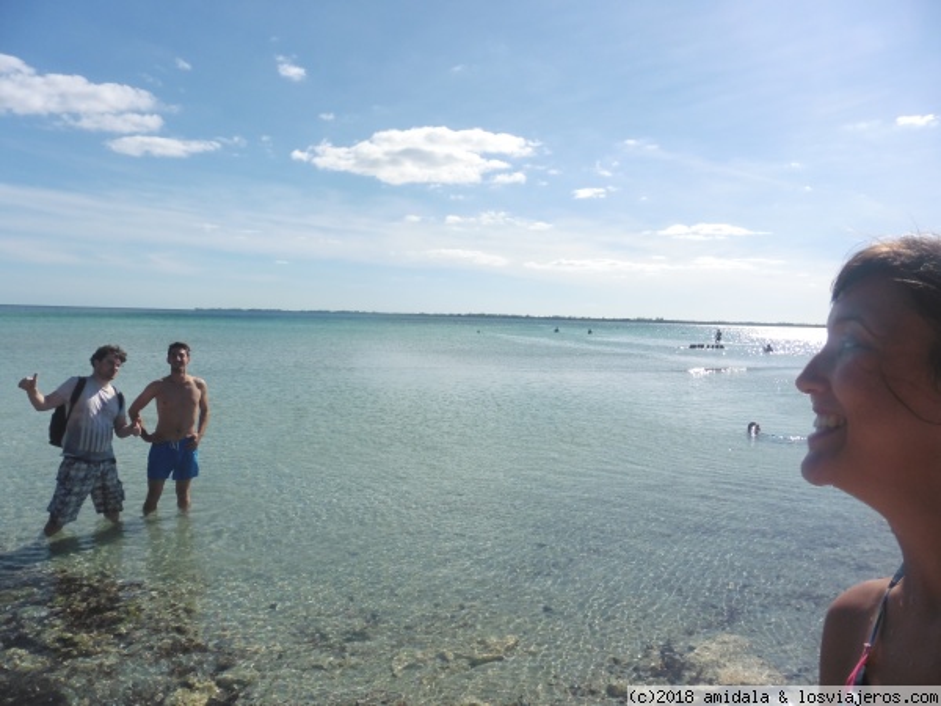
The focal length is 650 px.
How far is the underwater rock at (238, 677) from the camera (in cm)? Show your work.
Endpoints: (216, 676), (259, 678)
Actual size ≈ 35.1 cm
Apparent size = √((259 - 216)² + (678 - 676)²) = 43 px
Depth = focal length · actual size / apparent size = 650 · 35.1 / 43 = 530.6 cm
